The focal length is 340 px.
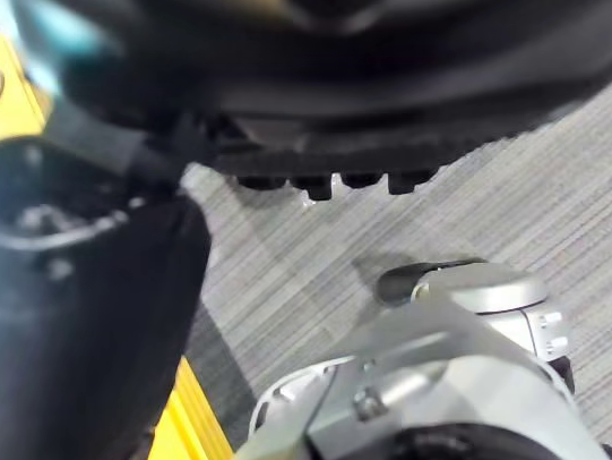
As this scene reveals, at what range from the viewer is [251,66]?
4.2 cm

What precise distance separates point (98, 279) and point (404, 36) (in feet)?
0.158

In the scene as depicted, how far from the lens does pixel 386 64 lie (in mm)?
44

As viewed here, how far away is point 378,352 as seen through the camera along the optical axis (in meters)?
0.129

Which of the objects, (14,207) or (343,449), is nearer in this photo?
(14,207)

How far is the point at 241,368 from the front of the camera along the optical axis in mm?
700

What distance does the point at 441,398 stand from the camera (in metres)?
0.083

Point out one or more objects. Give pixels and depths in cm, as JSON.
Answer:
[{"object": "grey floor", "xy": [518, 172], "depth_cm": 58.6}]

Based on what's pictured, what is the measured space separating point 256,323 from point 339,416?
644 mm

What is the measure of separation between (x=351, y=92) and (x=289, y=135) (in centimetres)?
1.0

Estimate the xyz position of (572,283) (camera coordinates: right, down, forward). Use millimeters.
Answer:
(418, 85, 542)

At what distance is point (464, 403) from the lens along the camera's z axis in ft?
0.240

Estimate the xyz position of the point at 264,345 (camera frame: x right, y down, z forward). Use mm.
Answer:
(-86, 239, 696)

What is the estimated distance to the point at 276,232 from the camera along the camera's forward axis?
717 mm

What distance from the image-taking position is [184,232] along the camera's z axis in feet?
0.175

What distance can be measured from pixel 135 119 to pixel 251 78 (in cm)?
1.7

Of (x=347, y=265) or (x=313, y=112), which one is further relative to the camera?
(x=347, y=265)

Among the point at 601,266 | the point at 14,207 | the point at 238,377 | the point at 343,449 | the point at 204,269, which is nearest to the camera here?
the point at 14,207
